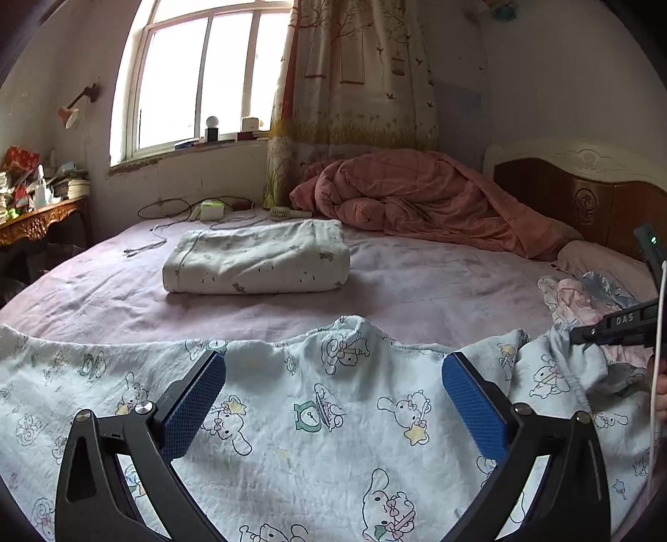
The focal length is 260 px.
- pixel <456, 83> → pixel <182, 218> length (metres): 1.64
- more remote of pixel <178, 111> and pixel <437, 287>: pixel <178, 111>
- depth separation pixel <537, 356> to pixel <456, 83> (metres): 0.87
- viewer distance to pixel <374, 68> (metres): 0.92
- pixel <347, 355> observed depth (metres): 0.23
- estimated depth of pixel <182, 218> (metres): 0.95
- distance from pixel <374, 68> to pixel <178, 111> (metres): 1.08
